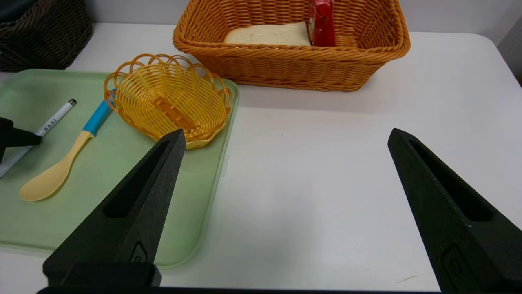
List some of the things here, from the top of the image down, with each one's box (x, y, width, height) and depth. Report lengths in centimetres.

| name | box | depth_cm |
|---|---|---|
| brown wicker basket | [173, 0, 237, 91] | 40.1 |
| brown wicker basket | [0, 0, 93, 71] | 40.0 |
| red snack package | [308, 0, 27, 47] | 36.4 |
| bread slice | [224, 22, 86, 24] | 41.2 |
| yellow wicker basket | [104, 54, 128, 95] | 37.2 |
| green tray | [0, 69, 239, 198] | 40.3 |

